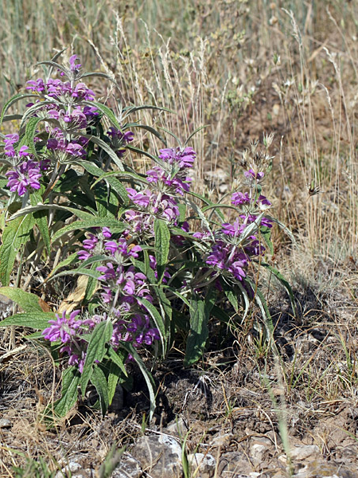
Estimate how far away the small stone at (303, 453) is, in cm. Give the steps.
Endpoints: (290, 453), (319, 451)
Real size ≈ 3.4 cm
Apparent size = √((319 − 290)² + (453 − 451)²) = 29 px
Focal length ≈ 1910 px
Depth = focal length × real size / apparent size = 1910 × 3.4 / 29 = 223.9 cm
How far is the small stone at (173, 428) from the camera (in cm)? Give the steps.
Endpoints: (162, 430), (187, 430)
Real size ≈ 2.9 cm
Apparent size = 187 − 162 = 25 px
Depth = focal length × real size / apparent size = 1910 × 2.9 / 25 = 221.6 cm
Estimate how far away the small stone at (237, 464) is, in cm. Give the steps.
Endpoints: (217, 468), (252, 468)
Real size ≈ 4.0 cm
Apparent size = 252 − 217 = 35 px
Depth = focal length × real size / apparent size = 1910 × 4.0 / 35 = 218.3 cm
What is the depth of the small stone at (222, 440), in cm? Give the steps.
Endpoints: (210, 445), (232, 434)
Real size ≈ 2.9 cm
Apparent size = √((232 − 210)² + (445 − 434)²) = 25 px
Depth = focal length × real size / apparent size = 1910 × 2.9 / 25 = 221.6 cm
